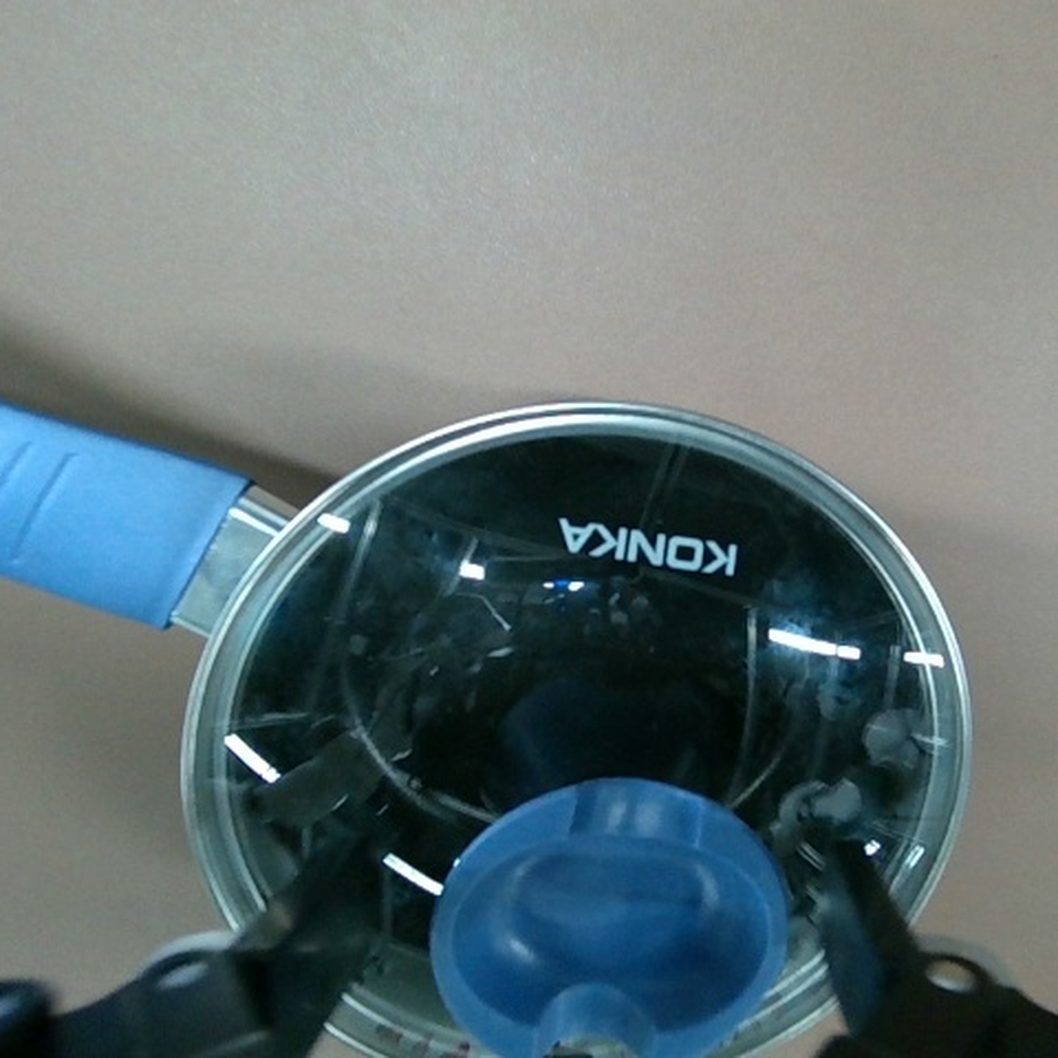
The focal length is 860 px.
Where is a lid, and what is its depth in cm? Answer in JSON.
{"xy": [545, 600], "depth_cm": 18.3}
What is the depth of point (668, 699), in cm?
18.7
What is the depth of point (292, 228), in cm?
23.6
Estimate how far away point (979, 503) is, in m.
0.28
